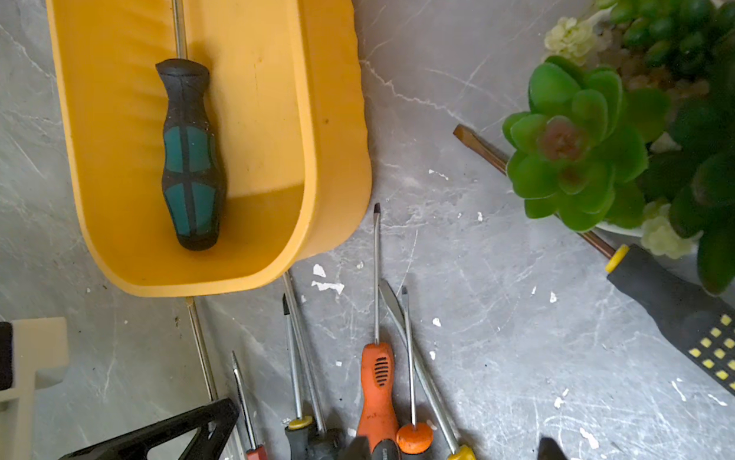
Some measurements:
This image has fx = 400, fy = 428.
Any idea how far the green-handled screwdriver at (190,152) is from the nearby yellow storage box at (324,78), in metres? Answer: Close to 0.122 m.
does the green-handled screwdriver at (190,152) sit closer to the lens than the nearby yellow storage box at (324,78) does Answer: no
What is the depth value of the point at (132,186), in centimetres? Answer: Roughly 27.9 cm from the viewpoint.
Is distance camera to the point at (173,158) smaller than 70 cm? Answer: yes
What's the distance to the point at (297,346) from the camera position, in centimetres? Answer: Somewhere near 26.9 cm.
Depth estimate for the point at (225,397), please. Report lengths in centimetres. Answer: Somewhere near 30.4 cm.
